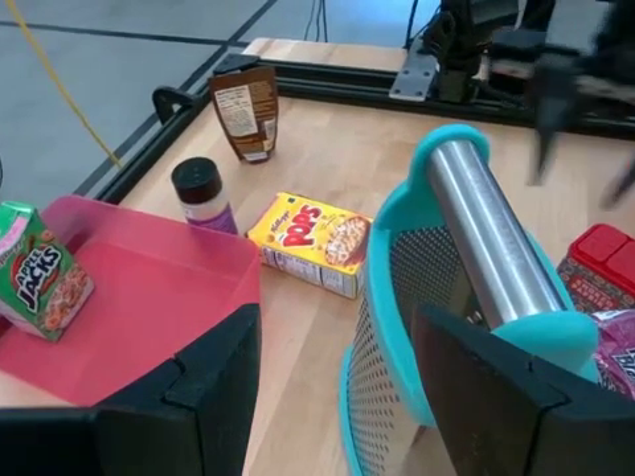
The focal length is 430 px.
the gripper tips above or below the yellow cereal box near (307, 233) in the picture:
Below.
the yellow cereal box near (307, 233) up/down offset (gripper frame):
8 cm down.
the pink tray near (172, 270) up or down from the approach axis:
Down.
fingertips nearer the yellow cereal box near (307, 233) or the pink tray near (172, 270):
The yellow cereal box.
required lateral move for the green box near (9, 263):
Left.
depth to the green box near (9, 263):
36 cm.
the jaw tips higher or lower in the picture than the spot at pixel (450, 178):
Lower.
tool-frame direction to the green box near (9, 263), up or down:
Down.
